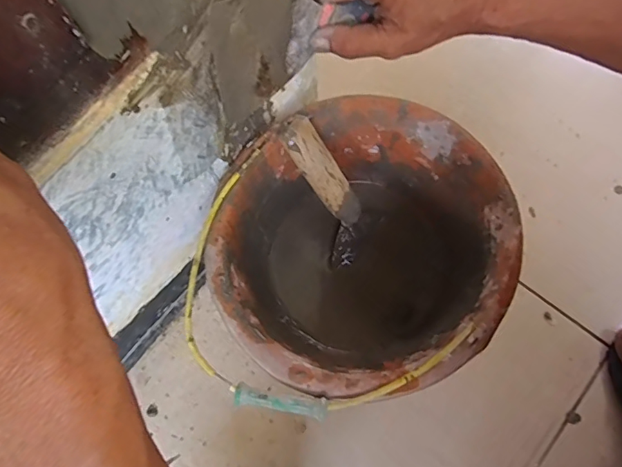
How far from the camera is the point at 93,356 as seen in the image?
0.17m

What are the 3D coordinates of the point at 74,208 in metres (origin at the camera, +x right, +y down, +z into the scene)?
(-0.162, -0.017, 0.334)

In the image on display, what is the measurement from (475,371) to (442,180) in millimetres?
244

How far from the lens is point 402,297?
581 mm

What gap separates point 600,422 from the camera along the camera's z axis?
1.901 ft

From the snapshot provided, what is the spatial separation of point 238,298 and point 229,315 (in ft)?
0.06

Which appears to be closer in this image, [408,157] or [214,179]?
[214,179]

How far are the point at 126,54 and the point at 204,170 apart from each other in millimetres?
170

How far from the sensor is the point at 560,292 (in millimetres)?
625

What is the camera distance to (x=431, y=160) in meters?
0.52

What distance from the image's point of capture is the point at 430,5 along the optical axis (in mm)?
341

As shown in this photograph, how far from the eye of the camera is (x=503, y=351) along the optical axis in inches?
23.89

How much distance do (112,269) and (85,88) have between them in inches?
7.92

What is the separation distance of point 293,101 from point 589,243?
1.447 ft

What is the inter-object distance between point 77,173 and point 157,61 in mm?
88

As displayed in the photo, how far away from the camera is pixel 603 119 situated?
0.67 m

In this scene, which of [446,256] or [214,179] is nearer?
[214,179]

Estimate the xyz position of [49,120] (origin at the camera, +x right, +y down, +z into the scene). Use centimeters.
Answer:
(-14.6, -6.3, 27.2)

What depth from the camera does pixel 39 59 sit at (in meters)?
0.23

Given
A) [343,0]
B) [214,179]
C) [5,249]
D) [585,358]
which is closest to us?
[5,249]

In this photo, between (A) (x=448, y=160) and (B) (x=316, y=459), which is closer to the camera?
(A) (x=448, y=160)

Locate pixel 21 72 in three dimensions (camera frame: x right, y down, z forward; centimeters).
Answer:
(-13.7, -7.6, 23.0)

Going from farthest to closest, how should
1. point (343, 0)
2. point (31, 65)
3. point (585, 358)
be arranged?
point (585, 358) → point (343, 0) → point (31, 65)
